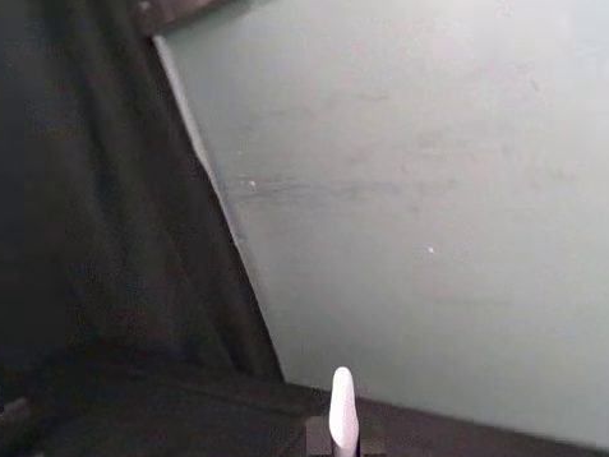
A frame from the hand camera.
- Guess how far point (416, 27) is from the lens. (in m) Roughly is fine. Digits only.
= 0.65
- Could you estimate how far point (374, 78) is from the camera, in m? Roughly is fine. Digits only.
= 0.71
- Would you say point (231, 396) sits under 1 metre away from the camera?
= yes
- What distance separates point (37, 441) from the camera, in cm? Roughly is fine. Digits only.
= 64
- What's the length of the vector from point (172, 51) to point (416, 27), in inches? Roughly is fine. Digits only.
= 19
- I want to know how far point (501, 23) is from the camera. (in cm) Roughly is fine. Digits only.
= 59
